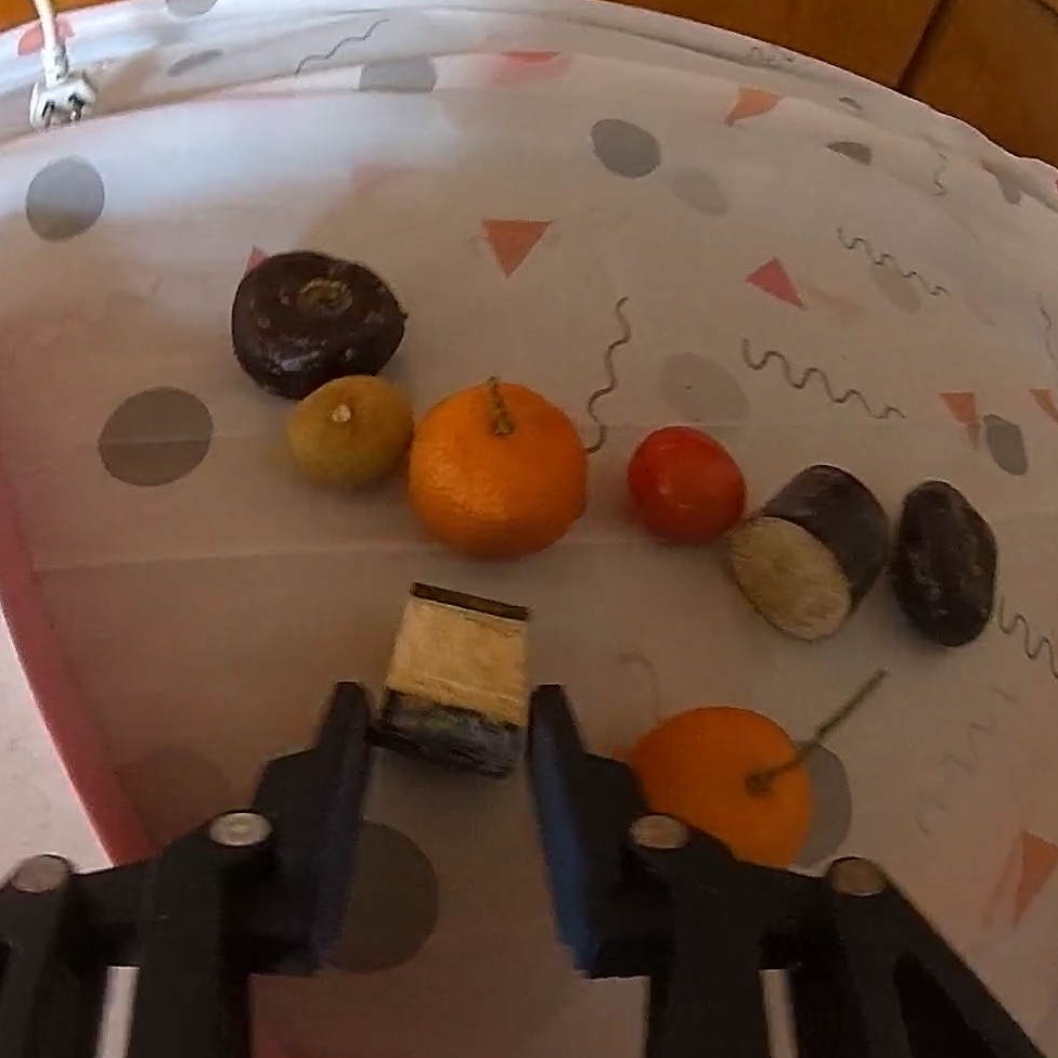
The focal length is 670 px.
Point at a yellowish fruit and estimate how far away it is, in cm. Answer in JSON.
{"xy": [350, 431], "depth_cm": 14.5}
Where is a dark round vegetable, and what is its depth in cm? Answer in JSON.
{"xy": [315, 323], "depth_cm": 15.8}
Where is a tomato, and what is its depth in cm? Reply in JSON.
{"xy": [686, 486], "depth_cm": 15.0}
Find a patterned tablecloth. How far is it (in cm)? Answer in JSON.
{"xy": [830, 229], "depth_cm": 24.7}
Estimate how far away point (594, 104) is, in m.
0.236
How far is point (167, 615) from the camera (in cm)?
14.0
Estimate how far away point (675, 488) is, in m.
0.150
